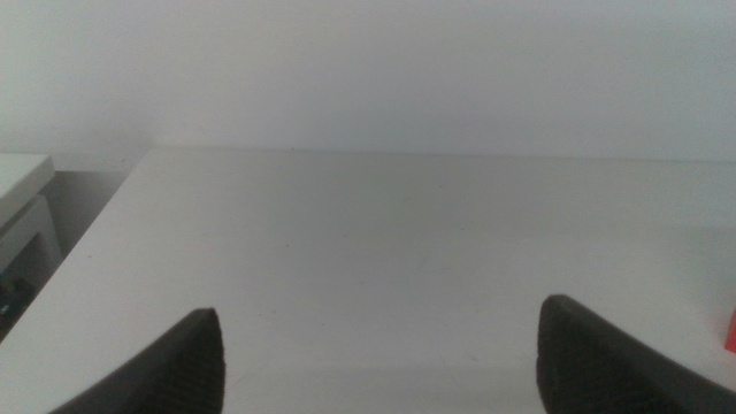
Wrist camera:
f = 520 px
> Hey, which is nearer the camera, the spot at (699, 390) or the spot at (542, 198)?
the spot at (699, 390)
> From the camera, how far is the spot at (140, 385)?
3.3 inches
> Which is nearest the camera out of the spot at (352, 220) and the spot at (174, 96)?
the spot at (352, 220)
